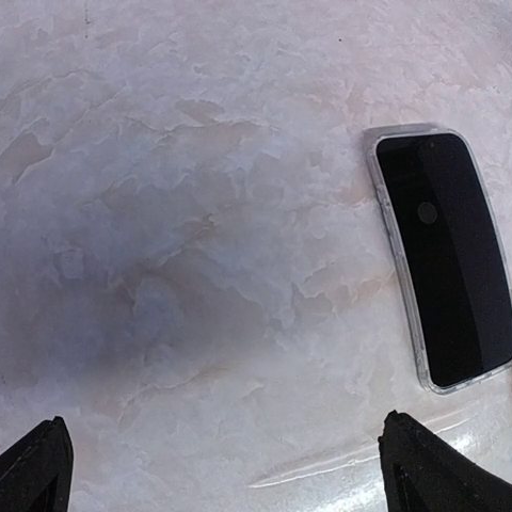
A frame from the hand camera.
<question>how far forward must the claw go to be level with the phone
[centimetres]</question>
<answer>10.7cm</answer>
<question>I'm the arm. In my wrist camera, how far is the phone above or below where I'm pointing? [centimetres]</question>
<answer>0.8cm up</answer>
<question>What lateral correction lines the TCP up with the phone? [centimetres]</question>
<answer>12.8cm right</answer>
